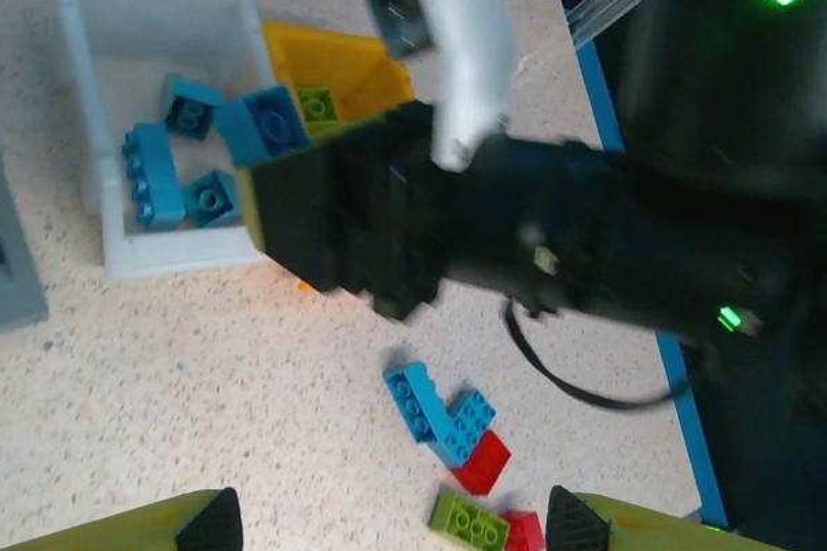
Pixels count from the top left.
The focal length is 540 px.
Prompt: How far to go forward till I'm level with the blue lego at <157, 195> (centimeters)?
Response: 27 centimeters.

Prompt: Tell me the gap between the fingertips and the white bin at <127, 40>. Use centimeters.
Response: 39 centimeters.

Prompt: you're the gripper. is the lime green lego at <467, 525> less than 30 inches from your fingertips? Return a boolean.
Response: True

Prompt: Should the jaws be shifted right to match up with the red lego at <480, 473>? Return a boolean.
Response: True

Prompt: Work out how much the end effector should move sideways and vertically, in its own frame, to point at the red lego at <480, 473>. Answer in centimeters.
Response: 7 centimeters right, then 24 centimeters down.

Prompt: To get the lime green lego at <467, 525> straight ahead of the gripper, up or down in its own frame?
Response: Down.

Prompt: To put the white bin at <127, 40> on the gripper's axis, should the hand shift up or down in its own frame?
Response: Up.

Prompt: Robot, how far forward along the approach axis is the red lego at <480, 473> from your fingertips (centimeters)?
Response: 27 centimeters.

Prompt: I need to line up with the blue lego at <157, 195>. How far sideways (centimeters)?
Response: 15 centimeters left.

